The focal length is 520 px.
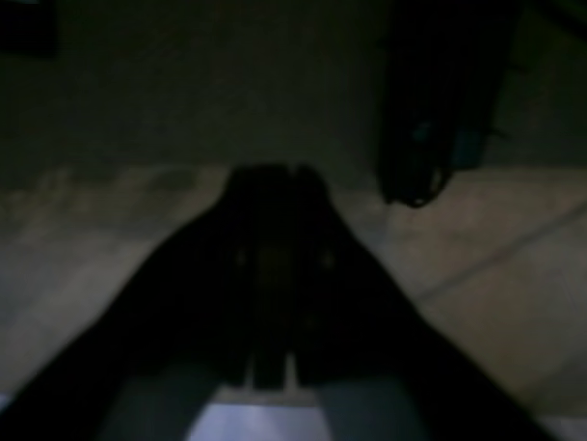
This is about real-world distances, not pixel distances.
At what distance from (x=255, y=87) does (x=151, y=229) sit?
24.3 cm

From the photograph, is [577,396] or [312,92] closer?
[312,92]

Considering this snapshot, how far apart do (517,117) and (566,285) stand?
288mm

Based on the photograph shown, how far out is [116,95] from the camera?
559 mm

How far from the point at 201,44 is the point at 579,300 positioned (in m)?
0.617

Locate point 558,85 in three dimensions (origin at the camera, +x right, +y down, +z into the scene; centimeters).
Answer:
(27.1, -13.9, 55.7)

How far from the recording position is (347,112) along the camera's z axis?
574 millimetres

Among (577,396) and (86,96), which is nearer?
(86,96)

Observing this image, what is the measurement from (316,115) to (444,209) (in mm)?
207

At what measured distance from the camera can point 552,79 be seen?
55.3 cm

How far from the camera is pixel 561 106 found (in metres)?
0.572

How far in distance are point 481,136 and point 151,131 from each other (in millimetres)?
360

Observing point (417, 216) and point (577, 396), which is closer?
point (417, 216)

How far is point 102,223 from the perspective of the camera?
0.671 m

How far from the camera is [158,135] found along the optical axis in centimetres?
59.2

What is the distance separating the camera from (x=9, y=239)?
27.09 inches

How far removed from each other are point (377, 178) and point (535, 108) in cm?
18.0

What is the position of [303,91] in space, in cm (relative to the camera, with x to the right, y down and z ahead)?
(0.9, -13.6, 55.9)

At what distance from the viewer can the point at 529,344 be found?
810mm

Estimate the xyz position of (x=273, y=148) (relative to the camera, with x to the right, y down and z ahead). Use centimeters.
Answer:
(-2.4, -8.2, 60.1)

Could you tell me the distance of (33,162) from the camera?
2.017 feet
